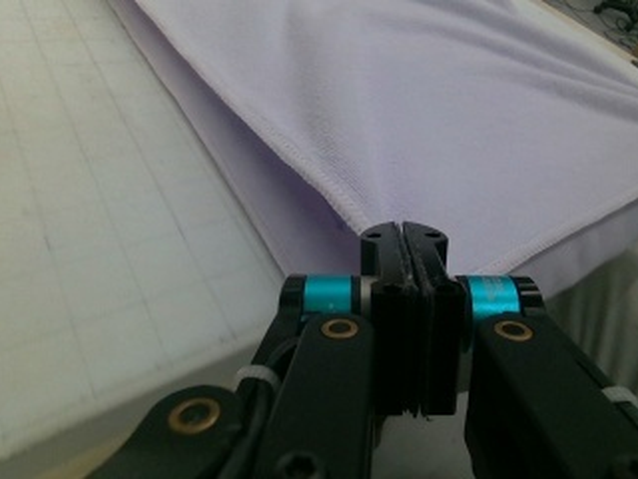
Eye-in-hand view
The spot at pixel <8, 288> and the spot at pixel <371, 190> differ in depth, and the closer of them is the spot at pixel <8, 288>.
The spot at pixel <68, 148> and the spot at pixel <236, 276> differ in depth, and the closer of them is the spot at pixel <236, 276>.
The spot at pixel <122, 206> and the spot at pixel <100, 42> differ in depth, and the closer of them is the spot at pixel <122, 206>.
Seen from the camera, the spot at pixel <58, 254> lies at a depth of 5.8 inches.
